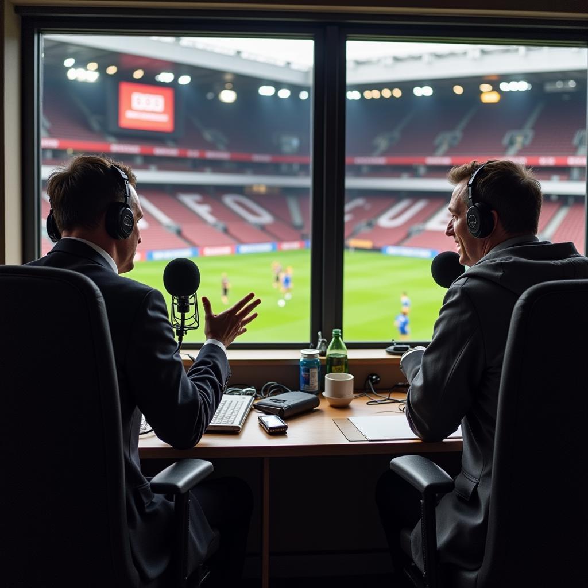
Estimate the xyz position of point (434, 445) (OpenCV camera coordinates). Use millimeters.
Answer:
(397, 428, 1523)

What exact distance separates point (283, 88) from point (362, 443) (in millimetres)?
2727

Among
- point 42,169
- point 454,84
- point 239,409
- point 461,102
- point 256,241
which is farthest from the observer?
point 256,241

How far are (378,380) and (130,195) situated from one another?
1.25m

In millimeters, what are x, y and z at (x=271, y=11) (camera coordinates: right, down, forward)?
(-94, -1167, 2223)

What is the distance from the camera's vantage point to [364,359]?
7.17 feet

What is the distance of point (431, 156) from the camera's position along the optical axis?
51.4 ft

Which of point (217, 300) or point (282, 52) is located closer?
point (282, 52)

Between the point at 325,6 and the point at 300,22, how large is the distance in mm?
146

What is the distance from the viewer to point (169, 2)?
216cm

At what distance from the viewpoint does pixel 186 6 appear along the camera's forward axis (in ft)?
7.16

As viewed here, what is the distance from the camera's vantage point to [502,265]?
3.96ft

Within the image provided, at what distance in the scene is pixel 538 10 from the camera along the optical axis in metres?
2.23

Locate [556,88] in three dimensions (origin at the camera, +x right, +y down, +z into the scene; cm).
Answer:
(517, -405, 1062)

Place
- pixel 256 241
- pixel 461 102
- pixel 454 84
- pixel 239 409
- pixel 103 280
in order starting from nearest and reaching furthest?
pixel 103 280
pixel 239 409
pixel 454 84
pixel 461 102
pixel 256 241

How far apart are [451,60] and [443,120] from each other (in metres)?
12.3

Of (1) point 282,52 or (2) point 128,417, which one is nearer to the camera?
(2) point 128,417

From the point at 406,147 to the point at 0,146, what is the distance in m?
15.0

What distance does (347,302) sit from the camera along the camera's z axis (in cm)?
231

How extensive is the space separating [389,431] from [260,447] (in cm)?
40

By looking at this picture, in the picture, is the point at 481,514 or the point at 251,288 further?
the point at 251,288

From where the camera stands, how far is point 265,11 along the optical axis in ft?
7.29

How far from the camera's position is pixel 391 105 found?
52.4 feet
